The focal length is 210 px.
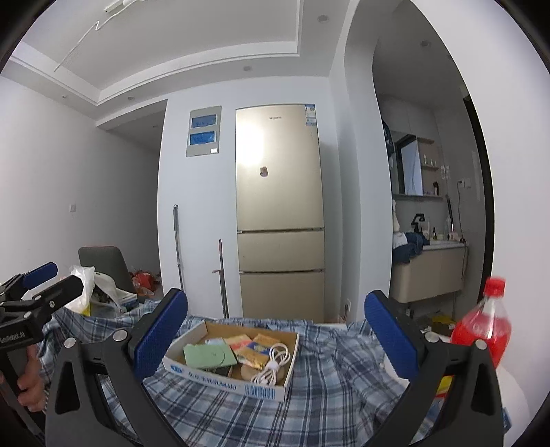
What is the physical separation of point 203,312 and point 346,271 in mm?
1350

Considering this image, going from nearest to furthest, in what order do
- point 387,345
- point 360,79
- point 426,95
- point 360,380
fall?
point 387,345 < point 360,380 < point 360,79 < point 426,95

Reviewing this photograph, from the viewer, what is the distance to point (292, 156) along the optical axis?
1.227m

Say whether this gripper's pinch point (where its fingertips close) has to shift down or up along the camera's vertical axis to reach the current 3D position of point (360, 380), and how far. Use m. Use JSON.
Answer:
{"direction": "down", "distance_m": 0.201}

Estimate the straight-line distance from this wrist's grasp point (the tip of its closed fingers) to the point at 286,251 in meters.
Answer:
1.126

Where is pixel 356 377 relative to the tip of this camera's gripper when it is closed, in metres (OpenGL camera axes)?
(0.131, -0.201, -0.129)

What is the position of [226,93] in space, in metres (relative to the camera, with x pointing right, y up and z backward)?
(-0.478, 1.352, -1.752)

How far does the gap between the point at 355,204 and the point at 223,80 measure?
178.0cm

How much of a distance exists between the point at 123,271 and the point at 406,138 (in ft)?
8.367

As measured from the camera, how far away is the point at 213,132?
5.801 ft

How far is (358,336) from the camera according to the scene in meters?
0.395

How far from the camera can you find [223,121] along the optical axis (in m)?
1.761

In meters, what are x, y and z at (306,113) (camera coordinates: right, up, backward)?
(0.205, 0.752, -1.210)

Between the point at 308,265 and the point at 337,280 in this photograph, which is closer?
the point at 308,265

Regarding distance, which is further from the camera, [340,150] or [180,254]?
[180,254]

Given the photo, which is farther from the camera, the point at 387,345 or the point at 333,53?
the point at 333,53

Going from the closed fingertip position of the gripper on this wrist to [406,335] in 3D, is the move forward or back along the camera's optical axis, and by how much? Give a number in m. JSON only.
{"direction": "back", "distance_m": 0.063}

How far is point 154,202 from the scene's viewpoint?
135.44 inches

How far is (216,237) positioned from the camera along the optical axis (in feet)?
5.891

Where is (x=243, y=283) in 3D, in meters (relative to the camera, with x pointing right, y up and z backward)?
(-0.194, -0.337, -1.276)

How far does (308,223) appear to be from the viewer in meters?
1.234

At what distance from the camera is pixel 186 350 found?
1.140 ft

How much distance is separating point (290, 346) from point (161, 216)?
6.026ft

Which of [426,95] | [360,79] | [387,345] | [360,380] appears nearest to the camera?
[387,345]

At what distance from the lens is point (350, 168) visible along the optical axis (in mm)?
1444

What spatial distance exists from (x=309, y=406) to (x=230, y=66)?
2258mm

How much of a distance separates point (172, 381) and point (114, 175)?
3.271 meters
